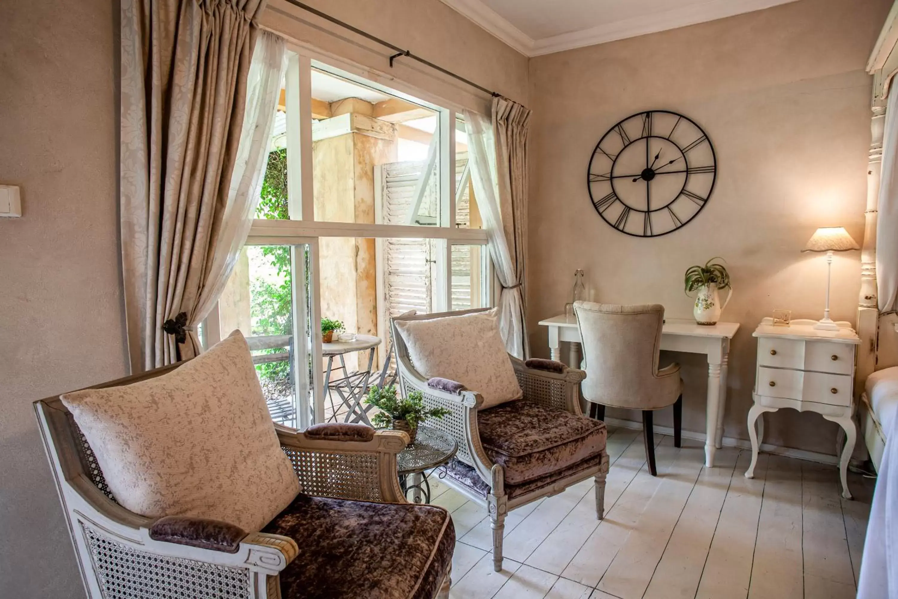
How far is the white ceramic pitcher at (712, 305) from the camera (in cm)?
314.5
